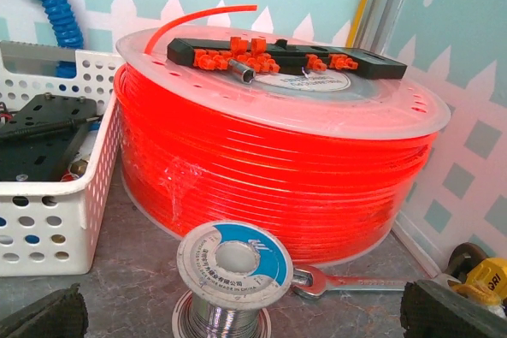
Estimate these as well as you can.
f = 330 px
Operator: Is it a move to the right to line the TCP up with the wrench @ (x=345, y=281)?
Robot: Yep
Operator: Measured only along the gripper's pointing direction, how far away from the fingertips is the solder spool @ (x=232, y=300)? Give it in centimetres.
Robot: 4.8 centimetres
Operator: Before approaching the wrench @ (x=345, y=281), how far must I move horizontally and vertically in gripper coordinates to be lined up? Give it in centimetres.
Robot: 8.5 centimetres to the right, 10.7 centimetres down
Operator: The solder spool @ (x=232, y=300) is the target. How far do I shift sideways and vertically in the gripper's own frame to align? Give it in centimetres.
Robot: 0.1 centimetres to the left, 4.8 centimetres down
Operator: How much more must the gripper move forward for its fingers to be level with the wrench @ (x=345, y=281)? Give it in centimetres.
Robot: 12.6 centimetres
